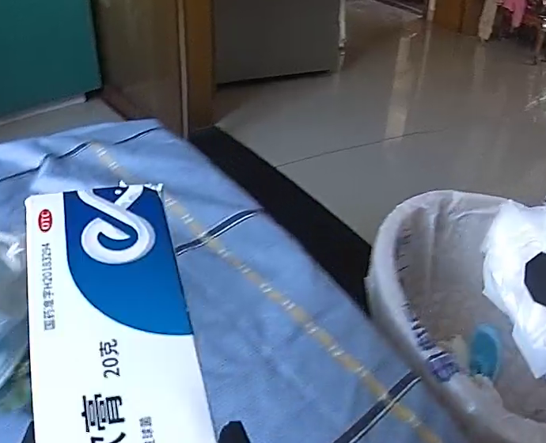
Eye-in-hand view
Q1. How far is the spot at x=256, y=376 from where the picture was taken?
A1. 9.8 inches

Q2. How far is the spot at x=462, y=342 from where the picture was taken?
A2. 20.3 inches

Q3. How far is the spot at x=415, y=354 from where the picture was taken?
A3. 11.5 inches

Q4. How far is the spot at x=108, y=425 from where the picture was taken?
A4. 3.7 inches

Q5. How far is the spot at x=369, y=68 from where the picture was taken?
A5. 95.6 inches

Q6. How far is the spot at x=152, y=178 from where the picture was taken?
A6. 15.3 inches

